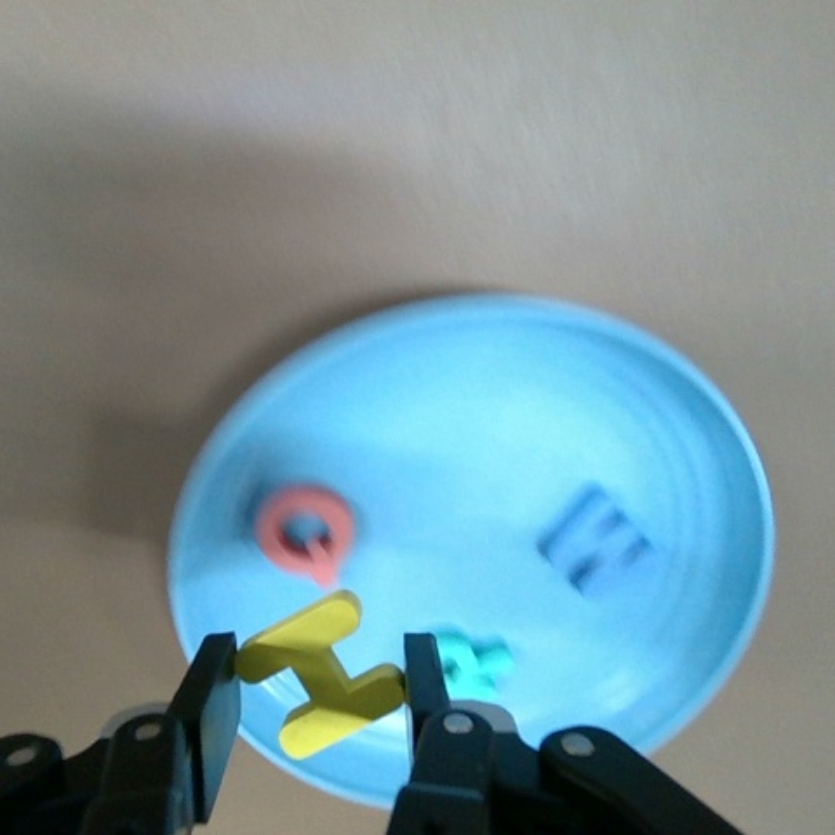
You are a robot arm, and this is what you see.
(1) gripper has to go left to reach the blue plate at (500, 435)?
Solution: No
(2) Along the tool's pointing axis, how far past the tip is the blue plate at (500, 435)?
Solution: 0.064 m along the approach axis.
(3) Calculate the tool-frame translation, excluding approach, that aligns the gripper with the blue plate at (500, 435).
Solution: Shift 0.056 m right and 0.047 m up.
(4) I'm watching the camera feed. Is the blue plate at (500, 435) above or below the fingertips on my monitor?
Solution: The blue plate at (500, 435) appears above the fingertips in the image.
